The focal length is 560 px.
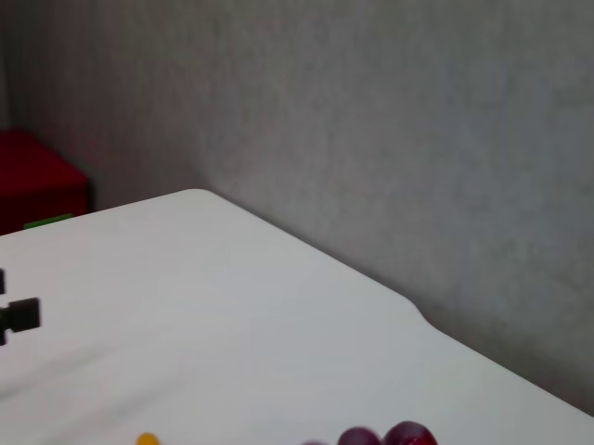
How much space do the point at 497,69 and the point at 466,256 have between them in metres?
0.19

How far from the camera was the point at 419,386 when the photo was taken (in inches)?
20.30

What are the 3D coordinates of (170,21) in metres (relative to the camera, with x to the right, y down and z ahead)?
(-0.200, -0.305, 0.854)

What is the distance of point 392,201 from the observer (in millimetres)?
642

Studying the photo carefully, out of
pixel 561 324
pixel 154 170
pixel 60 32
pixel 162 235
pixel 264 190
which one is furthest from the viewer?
pixel 60 32

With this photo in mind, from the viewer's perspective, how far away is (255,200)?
81.7 cm

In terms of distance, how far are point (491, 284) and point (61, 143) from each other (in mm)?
1012

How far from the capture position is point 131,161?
1.04m

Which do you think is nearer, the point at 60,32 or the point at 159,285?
the point at 159,285

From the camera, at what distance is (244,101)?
0.78 meters

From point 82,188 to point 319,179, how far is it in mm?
635

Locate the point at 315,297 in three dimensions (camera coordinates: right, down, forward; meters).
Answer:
(0.014, 0.083, 0.632)

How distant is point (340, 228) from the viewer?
0.71 m

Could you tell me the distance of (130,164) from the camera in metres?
1.04

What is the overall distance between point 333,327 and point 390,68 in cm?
28.0

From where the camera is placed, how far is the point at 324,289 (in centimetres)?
64.8

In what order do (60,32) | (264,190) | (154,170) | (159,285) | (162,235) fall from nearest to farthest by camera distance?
1. (159,285)
2. (162,235)
3. (264,190)
4. (154,170)
5. (60,32)

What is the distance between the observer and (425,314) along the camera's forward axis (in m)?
0.65

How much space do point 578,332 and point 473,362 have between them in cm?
9.9

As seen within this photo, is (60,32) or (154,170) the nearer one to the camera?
(154,170)

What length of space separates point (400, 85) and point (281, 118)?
19.3 centimetres

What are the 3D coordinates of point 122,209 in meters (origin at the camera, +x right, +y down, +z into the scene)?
(-0.249, -0.019, 0.780)
